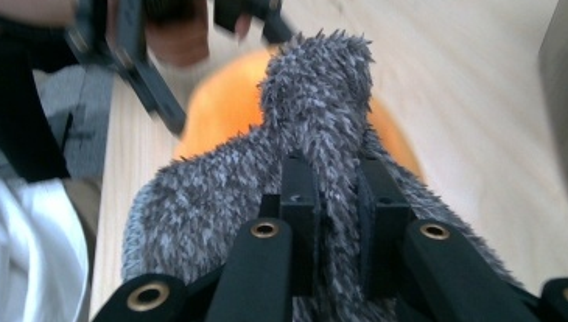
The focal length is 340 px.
how far between the spot at (332, 100) and the spot at (520, 184)
1) 0.188 m
2) 0.097 m
3) 0.026 m
4) 0.050 m
Answer: 1) 0.188 m
Find the distance between the spot at (262, 224) and the spot at (101, 151).
1) 1.336 m
2) 2.287 m
Answer: 1) 1.336 m
The spot at (382, 153) closer than 0.069 m to the lens?
1) Yes
2) No
Answer: 2) No
Along the viewing direction, how far away is the spot at (520, 184)?
1) 0.215 m
2) 0.395 m
3) 1.337 m
4) 0.727 m
Answer: 1) 0.215 m
For my depth test, please say which of the spot at (382, 283) and the spot at (332, 100) is the farther object.
1) the spot at (382, 283)
2) the spot at (332, 100)
Answer: 2) the spot at (332, 100)
